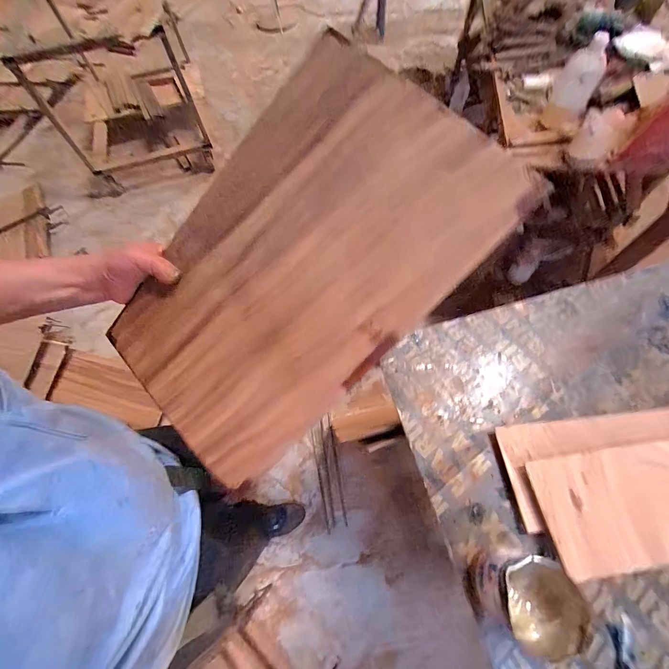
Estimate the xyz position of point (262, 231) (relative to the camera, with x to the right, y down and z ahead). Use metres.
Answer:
(-0.082, -0.119, 0.357)

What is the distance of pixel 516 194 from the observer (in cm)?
28.1

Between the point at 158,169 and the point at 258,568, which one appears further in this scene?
the point at 158,169

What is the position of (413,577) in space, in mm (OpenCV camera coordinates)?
(259, 798, 1026)

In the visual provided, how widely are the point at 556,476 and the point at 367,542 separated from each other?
0.83m

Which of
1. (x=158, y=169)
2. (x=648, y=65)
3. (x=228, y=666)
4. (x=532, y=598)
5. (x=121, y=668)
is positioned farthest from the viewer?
(x=158, y=169)

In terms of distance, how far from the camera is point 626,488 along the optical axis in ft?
1.43

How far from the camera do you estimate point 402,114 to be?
31.0 centimetres

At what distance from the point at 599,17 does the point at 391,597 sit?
6.921ft

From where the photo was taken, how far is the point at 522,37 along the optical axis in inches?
44.67

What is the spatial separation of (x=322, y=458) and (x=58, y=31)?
230.5cm

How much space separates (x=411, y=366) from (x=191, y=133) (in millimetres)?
1917

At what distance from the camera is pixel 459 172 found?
294mm

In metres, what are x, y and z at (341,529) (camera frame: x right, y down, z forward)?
(0.026, 0.685, 1.093)

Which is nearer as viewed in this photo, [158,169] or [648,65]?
[648,65]

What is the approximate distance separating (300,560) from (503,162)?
123.9cm

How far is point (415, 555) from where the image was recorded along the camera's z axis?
1045 mm

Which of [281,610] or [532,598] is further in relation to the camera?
[281,610]

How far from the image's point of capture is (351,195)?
12.65 inches

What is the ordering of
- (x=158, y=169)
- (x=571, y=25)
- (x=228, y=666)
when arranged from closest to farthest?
(x=228, y=666)
(x=571, y=25)
(x=158, y=169)

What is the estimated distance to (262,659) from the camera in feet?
3.06

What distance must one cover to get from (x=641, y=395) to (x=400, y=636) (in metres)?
1.00

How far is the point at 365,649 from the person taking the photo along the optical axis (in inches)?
37.54
